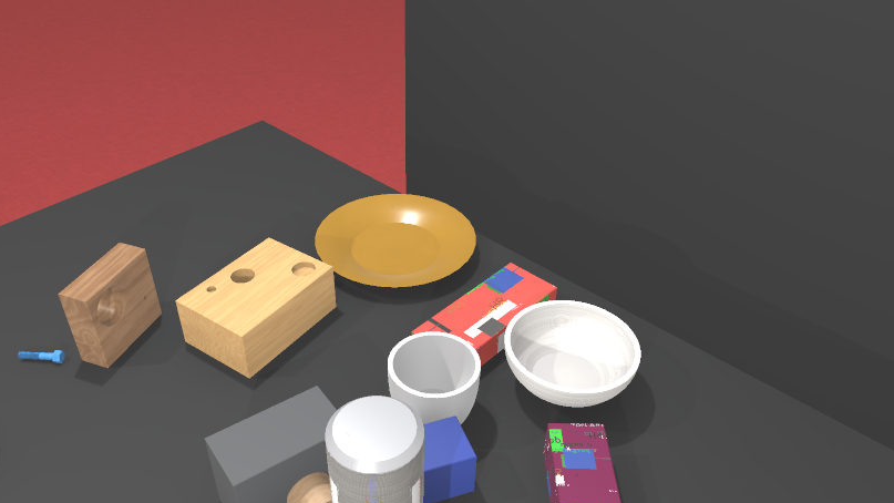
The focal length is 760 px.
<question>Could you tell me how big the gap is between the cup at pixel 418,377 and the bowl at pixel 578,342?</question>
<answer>2.6 cm</answer>
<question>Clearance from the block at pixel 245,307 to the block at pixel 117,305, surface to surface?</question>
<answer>4.0 cm</answer>
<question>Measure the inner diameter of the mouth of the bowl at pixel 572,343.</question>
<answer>9.6 cm</answer>
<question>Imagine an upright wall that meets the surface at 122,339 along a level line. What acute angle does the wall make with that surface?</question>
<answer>0°</answer>
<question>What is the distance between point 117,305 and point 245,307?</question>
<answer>10.9 cm</answer>
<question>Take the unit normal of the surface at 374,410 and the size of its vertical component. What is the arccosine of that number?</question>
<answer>0°</answer>
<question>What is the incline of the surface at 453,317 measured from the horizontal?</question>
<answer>0°</answer>
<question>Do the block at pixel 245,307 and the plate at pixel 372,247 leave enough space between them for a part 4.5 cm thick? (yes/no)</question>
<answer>no</answer>
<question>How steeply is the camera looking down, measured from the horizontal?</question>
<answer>36°</answer>
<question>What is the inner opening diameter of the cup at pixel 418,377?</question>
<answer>6.1 cm</answer>
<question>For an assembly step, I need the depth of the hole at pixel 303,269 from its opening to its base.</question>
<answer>0.5 cm</answer>
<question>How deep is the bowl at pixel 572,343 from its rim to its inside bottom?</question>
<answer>3.5 cm</answer>
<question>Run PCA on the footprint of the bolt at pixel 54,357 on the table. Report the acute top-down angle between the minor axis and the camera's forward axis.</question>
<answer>2°</answer>
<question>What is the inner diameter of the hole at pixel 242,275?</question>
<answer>2.0 cm</answer>
